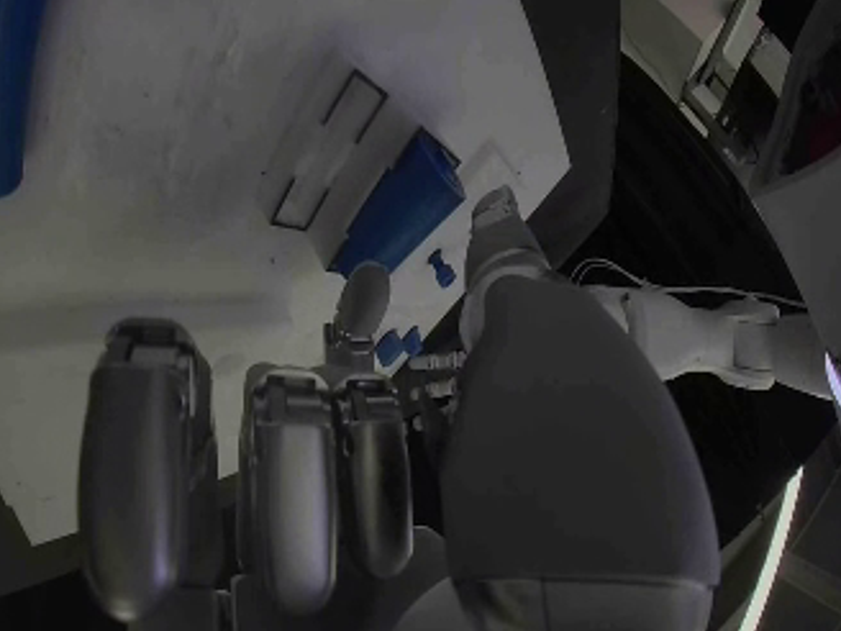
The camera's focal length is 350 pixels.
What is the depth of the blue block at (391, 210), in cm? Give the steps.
True size ≈ 2.7 cm
Endpoints: (370, 194), (425, 237)
Size in the image = √((425 - 370)² + (237 - 194)²) = 70 px
Distance = focal length × true size / size in the image = 350 × 2.7 / 70 = 13.5 cm
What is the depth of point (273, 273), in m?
0.16
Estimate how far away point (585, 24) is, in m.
0.17
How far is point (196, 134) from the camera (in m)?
0.09
